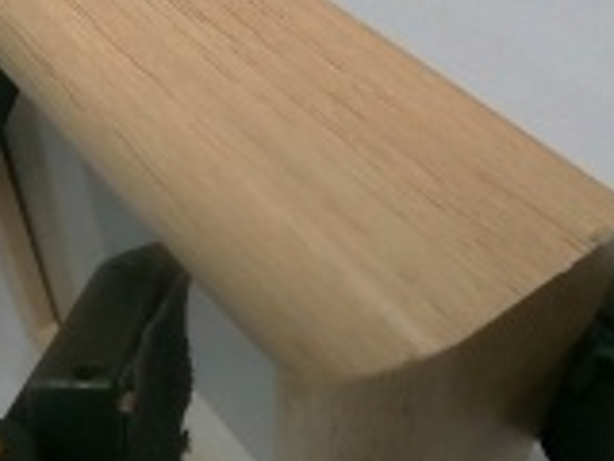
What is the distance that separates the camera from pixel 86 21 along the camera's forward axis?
0.282 ft

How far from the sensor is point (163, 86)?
80mm

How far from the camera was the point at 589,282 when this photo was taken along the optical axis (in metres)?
0.074

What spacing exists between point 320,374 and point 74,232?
0.079 metres

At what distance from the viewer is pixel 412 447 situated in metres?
0.070

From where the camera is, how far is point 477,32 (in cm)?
29.5

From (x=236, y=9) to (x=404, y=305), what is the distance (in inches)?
1.61

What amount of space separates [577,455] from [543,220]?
3.0 centimetres

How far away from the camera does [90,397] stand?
2.71 inches

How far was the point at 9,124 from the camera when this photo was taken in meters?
0.138

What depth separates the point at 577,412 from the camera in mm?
86

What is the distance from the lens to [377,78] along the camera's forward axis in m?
0.082

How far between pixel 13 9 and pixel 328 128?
3.8 centimetres

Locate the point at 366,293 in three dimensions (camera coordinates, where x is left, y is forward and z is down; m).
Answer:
(-0.005, 0.065, 0.005)

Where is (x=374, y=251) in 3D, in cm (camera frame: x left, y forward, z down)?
(-0.5, 6.8, 0.2)

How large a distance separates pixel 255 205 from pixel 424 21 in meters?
0.245

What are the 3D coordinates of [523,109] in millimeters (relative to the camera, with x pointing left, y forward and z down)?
(-68, 267, -38)
